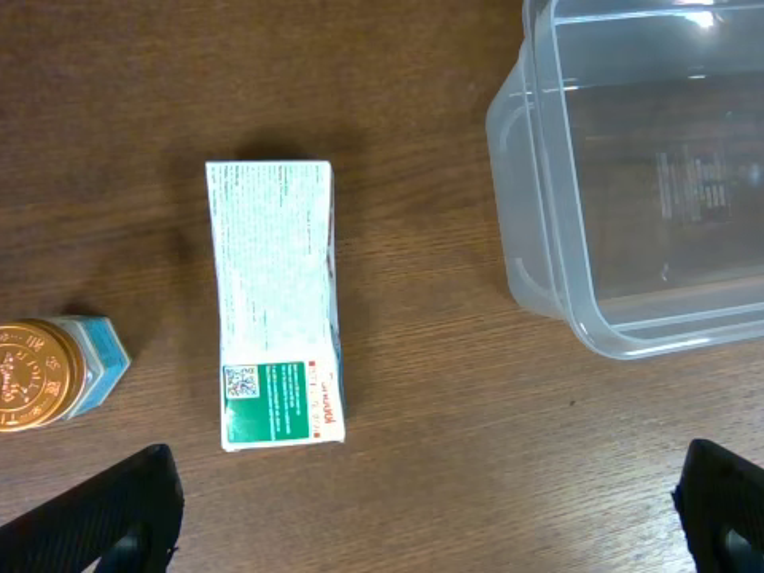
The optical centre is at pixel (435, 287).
Output the position of the gold lid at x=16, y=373 minus the position of the fingertips, along camera axes x right, y up, z backward, in mm. Answer: (-145, 4, -83)
